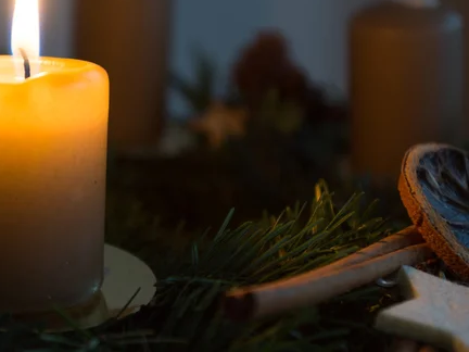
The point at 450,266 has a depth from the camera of 47.9 centimetres.
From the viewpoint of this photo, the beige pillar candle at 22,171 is 46.3 centimetres away.
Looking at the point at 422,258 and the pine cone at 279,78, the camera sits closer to the point at 422,258.
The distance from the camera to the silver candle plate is 47.5 centimetres.
